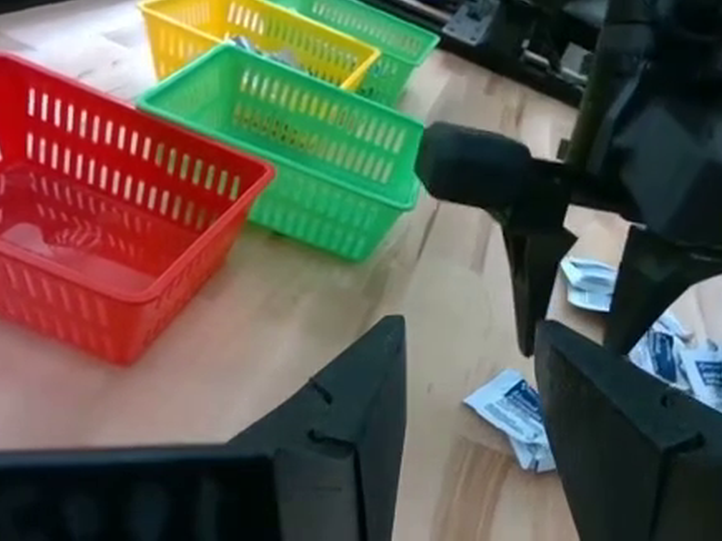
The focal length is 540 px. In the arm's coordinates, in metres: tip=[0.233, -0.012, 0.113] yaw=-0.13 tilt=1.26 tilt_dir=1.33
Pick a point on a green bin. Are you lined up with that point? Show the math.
Green bin: pixel (341, 143)
Where the gripper would land if lowered vertically: below the picture
Offset right in the picture ≈ -0.038 m
Offset up in the picture ≈ 0.280 m
Picture right, in the arm's axes = (cos(yaw), sin(yaw)) = (cos(-0.13), sin(-0.13)) = (0.992, -0.130)
Picture up, in the arm's axes = (-sin(yaw), cos(yaw)) = (0.130, 0.992)
Move = offset right × picture right + offset up × picture up = -0.038 × (0.992, -0.130) + 0.280 × (0.130, 0.992) = (-0.001, 0.283) m
Goal = tip + move = (0.233, -0.012) + (-0.001, 0.283) = (0.232, 0.271) m
Length of the move = √((-0.001)² + 0.283²) = 0.283 m
Lined up (within 0.02 m)? 0.283 ≥ 0.02, so no
